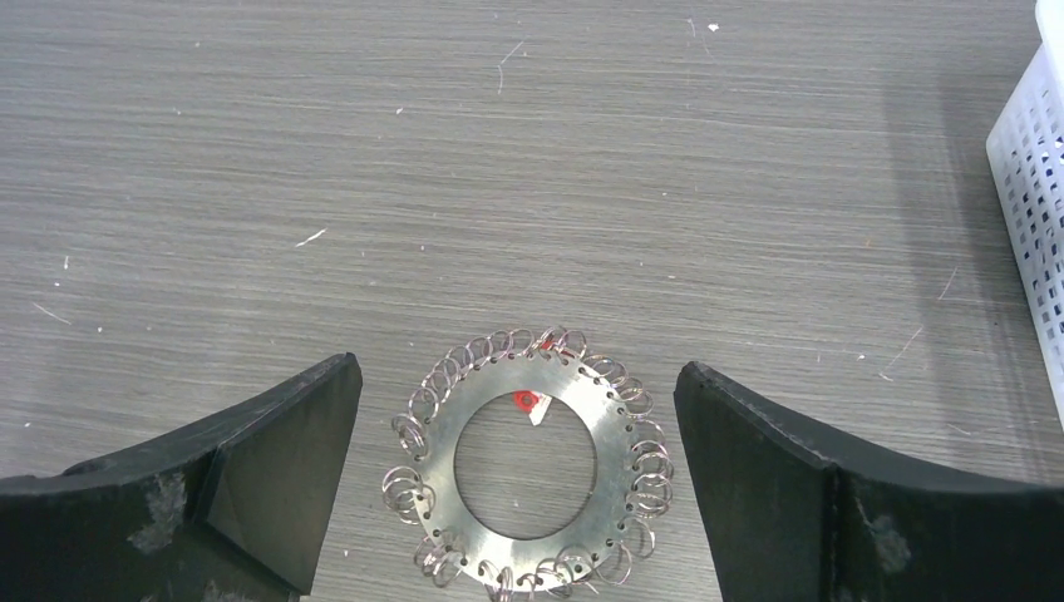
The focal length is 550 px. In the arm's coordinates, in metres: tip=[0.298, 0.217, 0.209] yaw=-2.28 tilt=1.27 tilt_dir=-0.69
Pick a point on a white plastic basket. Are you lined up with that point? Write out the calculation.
White plastic basket: at (1035, 188)
Going straight down, the gripper lands at: (547, 460)
Offset right in the image ≈ 0.298 m
Offset up in the image ≈ 0.147 m
Image right, in the arm's axes = (cos(yaw), sin(yaw)) = (cos(-2.28), sin(-2.28)) = (-0.651, -0.759)
Image up, in the arm's axes = (-sin(yaw), cos(yaw)) = (0.759, -0.651)
Move = offset right · image right + offset up · image up = 0.298 · (-0.651, -0.759) + 0.147 · (0.759, -0.651) = (-0.082, -0.322) m
Goal = tip + move = (0.298, 0.217) + (-0.082, -0.322) = (0.216, -0.105) m
Distance to move = √((-0.082)² + (-0.322)²) = 0.332 m
Lined up (within 0.02 m)? 0.332 ≥ 0.02, so no
